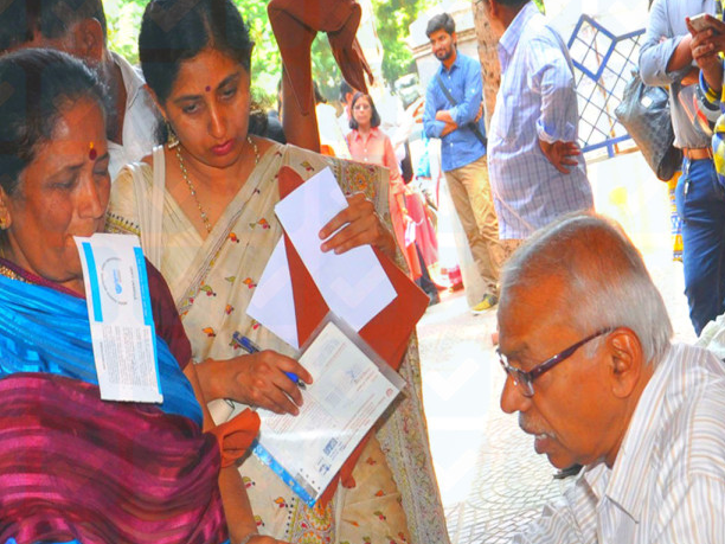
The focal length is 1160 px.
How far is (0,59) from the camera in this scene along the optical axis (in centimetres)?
202

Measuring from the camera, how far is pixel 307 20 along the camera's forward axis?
9.55ft

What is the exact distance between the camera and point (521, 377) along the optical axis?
171 centimetres

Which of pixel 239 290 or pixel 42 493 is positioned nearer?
pixel 42 493

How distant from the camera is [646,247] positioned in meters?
10.2

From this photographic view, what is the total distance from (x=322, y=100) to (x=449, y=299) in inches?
106

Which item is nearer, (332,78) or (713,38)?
(713,38)

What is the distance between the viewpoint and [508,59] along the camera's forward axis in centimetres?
575

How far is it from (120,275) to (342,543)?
955mm

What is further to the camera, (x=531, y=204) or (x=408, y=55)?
(x=408, y=55)

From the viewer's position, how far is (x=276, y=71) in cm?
1055

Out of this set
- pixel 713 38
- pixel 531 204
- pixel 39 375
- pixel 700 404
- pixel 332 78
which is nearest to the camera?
pixel 700 404

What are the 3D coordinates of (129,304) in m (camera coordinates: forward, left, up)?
(2.00, 0.40, -0.06)

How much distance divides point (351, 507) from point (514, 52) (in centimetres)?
354

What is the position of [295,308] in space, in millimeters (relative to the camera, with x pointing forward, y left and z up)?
(2519, 146, -80)

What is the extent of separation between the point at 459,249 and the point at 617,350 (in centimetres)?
785

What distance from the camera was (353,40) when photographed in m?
3.09

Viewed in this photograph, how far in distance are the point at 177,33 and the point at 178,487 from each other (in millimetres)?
979

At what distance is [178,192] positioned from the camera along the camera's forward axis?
2.63m

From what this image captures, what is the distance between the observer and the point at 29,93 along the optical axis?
6.43ft

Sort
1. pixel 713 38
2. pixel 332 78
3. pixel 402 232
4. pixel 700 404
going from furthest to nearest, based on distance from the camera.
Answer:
pixel 332 78
pixel 402 232
pixel 713 38
pixel 700 404

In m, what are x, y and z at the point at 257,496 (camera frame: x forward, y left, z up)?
(2.58, 0.24, -0.50)

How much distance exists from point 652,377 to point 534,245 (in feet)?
0.83
